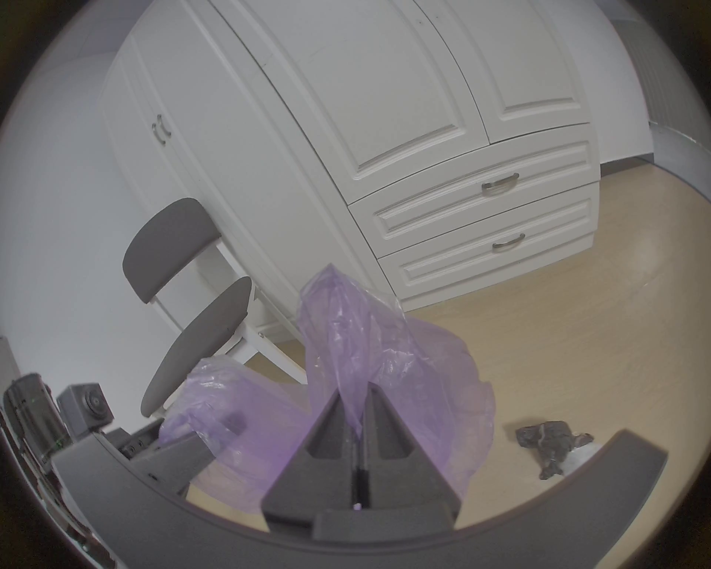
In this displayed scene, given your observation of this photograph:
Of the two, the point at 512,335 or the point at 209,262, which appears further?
the point at 209,262

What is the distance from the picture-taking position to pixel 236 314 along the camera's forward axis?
32.2 cm

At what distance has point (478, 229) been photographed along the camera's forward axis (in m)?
0.472

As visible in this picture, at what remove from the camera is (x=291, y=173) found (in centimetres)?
45.2

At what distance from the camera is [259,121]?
366 millimetres

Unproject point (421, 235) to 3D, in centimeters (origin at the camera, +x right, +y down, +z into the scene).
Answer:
(18.7, -14.0, 51.4)

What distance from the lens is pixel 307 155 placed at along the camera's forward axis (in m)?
0.421

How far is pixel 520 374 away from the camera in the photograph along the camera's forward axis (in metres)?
0.351

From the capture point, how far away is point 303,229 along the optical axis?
0.552 meters

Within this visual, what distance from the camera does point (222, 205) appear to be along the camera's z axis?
52.4 centimetres

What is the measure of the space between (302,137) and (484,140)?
17.44 inches

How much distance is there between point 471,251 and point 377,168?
0.358 meters

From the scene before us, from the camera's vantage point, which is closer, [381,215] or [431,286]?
[381,215]

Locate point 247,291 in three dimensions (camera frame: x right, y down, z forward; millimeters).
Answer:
(-268, 16, 439)

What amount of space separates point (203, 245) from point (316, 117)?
518 millimetres

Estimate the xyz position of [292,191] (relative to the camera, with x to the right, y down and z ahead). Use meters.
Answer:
(-0.172, -0.258, 0.484)

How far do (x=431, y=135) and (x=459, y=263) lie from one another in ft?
1.227

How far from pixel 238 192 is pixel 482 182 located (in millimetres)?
686

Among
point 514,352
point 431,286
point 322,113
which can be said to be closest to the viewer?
point 322,113

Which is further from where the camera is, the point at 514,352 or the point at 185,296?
the point at 185,296

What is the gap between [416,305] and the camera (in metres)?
0.691

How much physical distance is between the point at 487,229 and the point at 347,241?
40.8 cm

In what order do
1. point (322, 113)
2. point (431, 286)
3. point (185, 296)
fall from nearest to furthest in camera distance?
point (322, 113) < point (431, 286) < point (185, 296)
